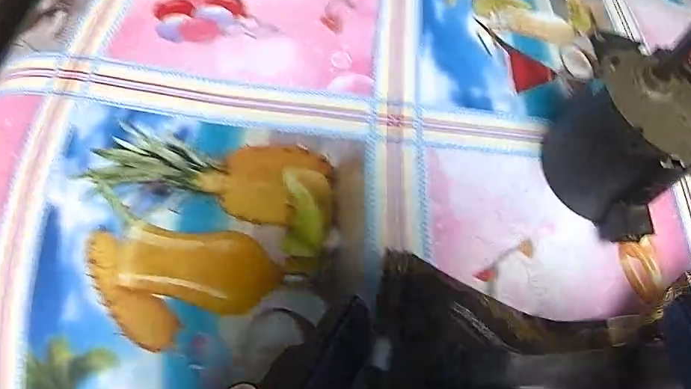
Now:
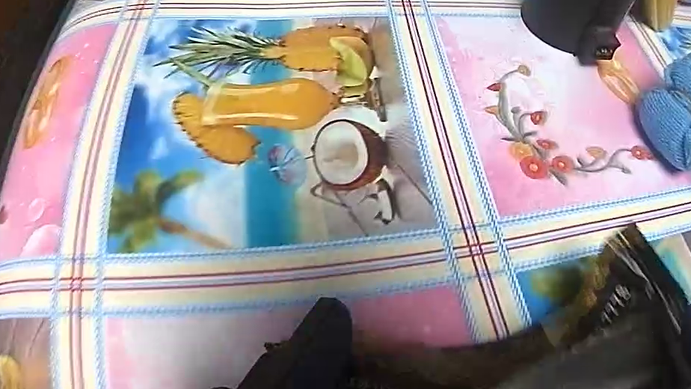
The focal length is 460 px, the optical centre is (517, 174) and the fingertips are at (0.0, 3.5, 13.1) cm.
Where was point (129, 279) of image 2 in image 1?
out of view
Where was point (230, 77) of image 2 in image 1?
[155, 215]
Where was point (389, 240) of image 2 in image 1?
out of view
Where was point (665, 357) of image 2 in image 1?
out of view
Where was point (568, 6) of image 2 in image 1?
[601, 172]
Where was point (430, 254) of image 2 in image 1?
out of view
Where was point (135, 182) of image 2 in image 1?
[47, 349]
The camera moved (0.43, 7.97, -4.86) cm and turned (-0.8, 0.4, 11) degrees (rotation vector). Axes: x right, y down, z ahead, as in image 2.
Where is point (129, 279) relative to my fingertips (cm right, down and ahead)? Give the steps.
Same point in image 1: out of view, so can't triangulate
Depth by eye ~ 11.1 cm
Right of the camera ~ -13.1 cm
Down from the camera ~ 3.5 cm
From the fingertips = (right, down, depth) - fingertips = (-13.1, 3.5, 11.1) - (0.0, 3.5, 13.1) = (-13.1, 0.0, -2.0) cm
Between the fingers? no
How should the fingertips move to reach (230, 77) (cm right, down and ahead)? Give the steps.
Same point in image 1: (155, 215)
Lens distortion: too large to triangulate
Depth by eye ~ 17.1 cm
Right of the camera ~ -12.6 cm
Down from the camera ~ -4.3 cm
From the fingertips = (right, down, depth) - fingertips = (-12.6, -4.3, 17.1) - (0.0, 3.5, 13.1) = (-12.6, -7.8, 4.0) cm
Between the fingers? no
